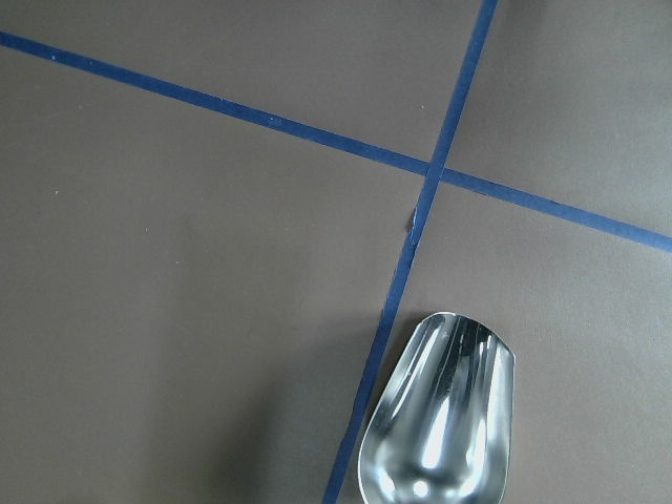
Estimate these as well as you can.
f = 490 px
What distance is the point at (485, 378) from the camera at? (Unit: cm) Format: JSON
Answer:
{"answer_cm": 33.7}
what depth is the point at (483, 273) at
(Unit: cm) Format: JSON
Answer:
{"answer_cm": 34.8}
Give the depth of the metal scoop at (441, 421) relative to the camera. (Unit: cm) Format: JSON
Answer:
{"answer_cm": 33.3}
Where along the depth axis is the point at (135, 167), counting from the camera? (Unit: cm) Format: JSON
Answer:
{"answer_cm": 35.1}
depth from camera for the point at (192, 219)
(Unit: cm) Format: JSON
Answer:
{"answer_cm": 35.1}
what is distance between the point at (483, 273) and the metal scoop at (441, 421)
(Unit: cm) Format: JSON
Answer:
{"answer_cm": 10.7}
